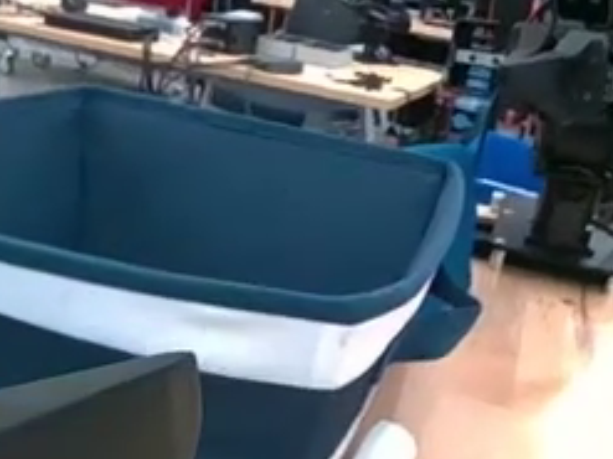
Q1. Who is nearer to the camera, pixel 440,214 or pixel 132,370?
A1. pixel 132,370

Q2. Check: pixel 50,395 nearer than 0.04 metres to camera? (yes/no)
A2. no

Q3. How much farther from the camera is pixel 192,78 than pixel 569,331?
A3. about 1.450 metres

